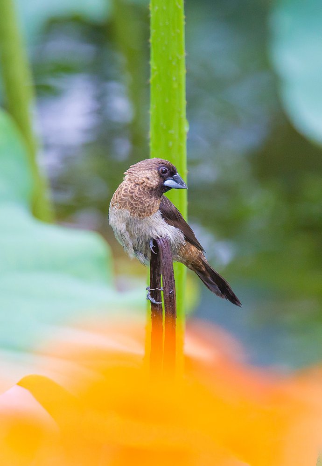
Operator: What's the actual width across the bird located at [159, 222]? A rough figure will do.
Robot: It's about 45 millimeters across.
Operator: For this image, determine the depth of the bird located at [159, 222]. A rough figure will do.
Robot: 434 millimeters.
